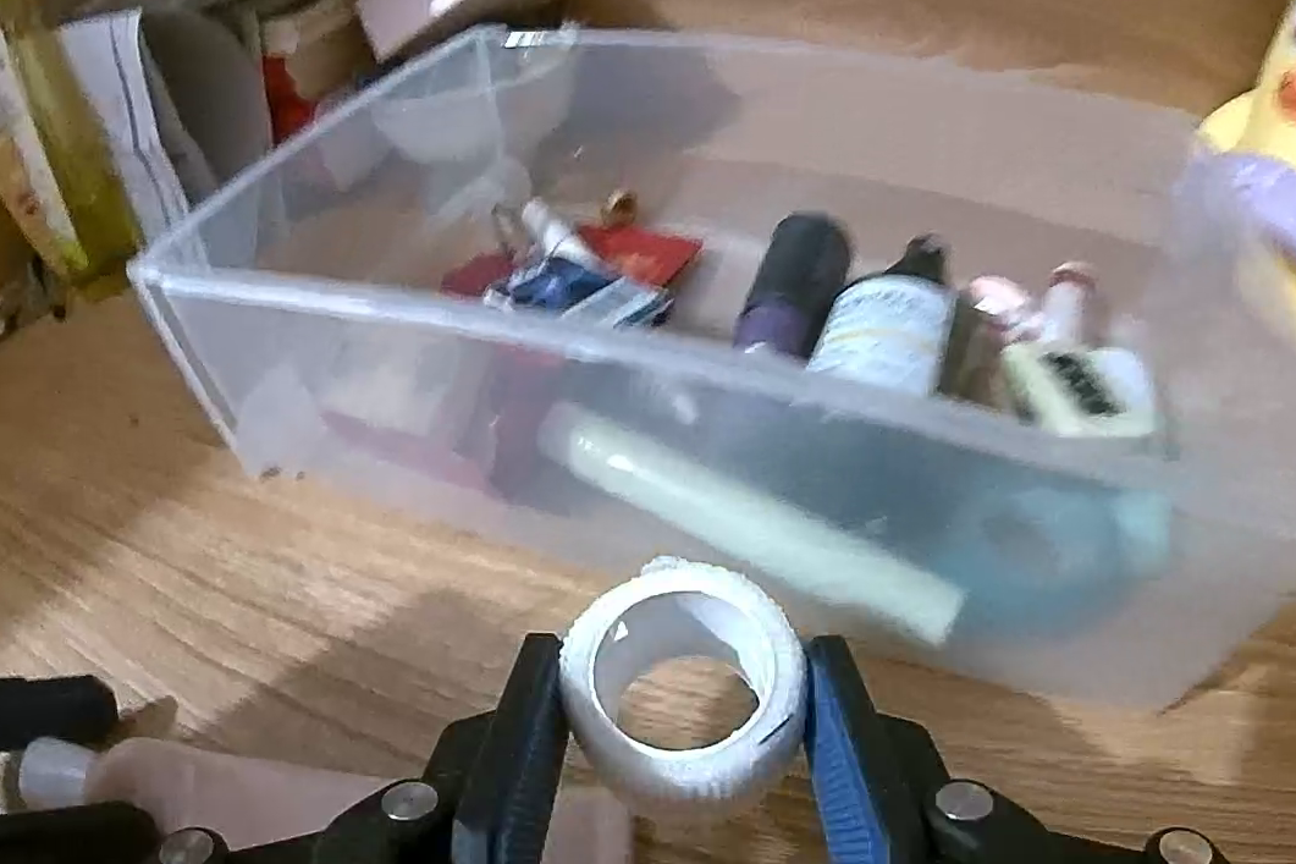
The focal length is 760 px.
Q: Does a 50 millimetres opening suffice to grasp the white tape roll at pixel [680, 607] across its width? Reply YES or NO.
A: YES
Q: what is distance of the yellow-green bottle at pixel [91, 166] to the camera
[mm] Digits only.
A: 259
